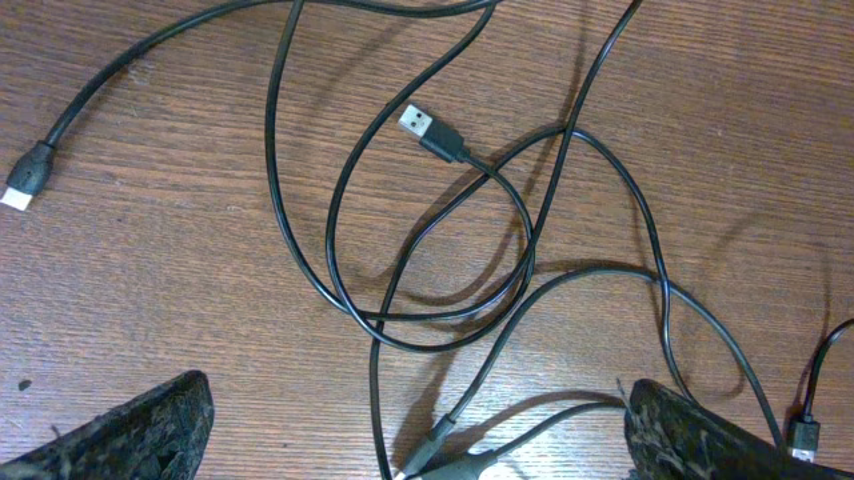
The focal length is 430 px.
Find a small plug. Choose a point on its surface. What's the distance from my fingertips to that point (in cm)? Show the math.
Where the fingertips would meet: pixel (422, 397), depth ≈ 9.5 cm
Small plug: pixel (441, 139), depth ≈ 19.6 cm
Ahead = object depth - fingertip depth = 19.6 - 9.5 = 10.1 cm
Right of the fingertips ≈ 0.8 cm
Down from the fingertips ≈ -8.0 cm
Total distance = √(ahead² + right² + down²) = √(10.1² + 0.8² + (-8.0)²) = 12.9 cm
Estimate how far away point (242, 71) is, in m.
0.187
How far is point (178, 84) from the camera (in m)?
0.183
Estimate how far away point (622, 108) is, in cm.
22.0
